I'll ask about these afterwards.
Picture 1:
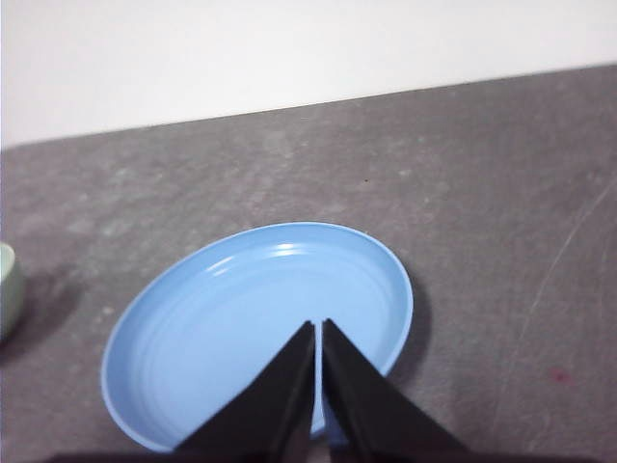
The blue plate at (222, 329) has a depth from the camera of 306 mm.
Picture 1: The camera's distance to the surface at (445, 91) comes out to 642 mm.
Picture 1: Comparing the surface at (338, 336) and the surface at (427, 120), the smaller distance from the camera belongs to the surface at (338, 336).
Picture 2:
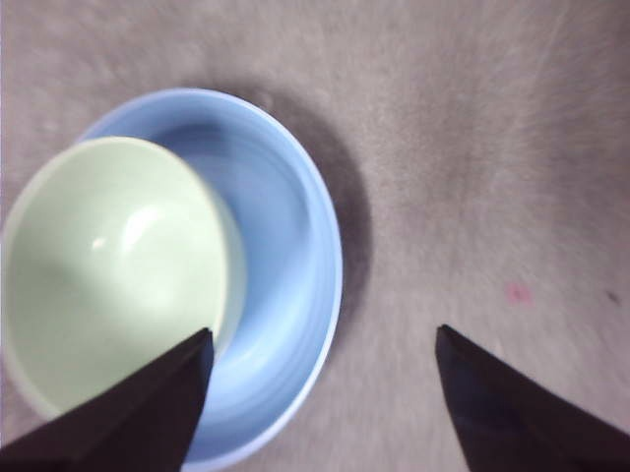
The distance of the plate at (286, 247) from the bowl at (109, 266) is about 117 mm.
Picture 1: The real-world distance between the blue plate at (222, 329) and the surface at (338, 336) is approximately 214 mm.
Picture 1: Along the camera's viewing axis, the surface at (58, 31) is 729 mm out.
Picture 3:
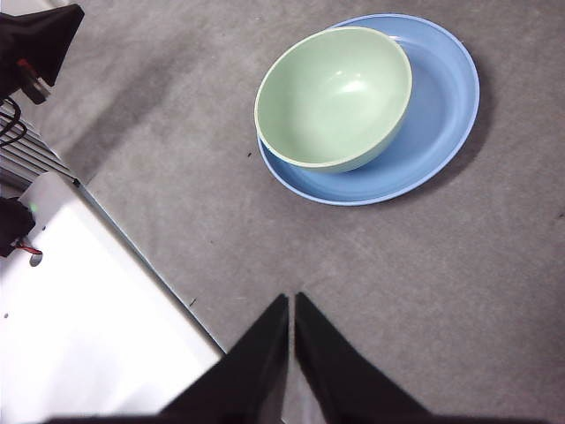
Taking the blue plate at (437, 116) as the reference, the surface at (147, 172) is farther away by 100 mm.
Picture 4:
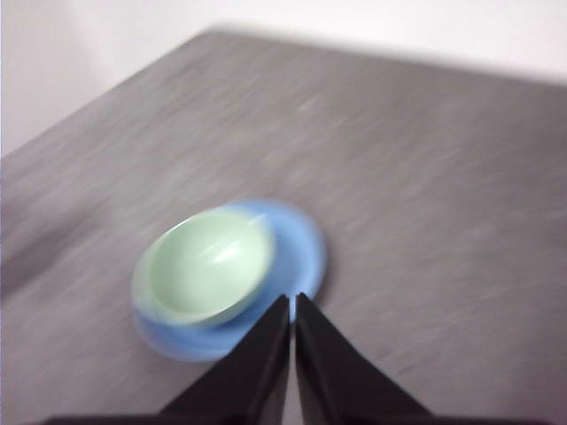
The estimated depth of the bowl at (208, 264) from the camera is 472 mm.
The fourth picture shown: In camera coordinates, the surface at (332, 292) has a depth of 430 mm.
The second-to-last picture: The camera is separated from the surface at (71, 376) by 393 mm.
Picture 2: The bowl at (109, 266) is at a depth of 273 mm.
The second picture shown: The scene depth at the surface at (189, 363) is 104 mm.
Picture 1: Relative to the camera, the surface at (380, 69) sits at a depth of 667 mm.
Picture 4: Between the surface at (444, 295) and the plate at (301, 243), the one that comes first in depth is the surface at (444, 295).
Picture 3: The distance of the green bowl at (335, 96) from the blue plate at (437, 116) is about 98 mm.
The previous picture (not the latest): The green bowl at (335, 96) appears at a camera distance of 393 mm.
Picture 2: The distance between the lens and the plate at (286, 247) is 239 mm.
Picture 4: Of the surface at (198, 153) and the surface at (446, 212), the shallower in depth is the surface at (446, 212).
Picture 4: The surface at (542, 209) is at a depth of 466 mm.
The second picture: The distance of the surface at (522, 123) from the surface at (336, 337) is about 139 mm.
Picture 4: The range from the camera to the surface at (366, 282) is 431 mm.
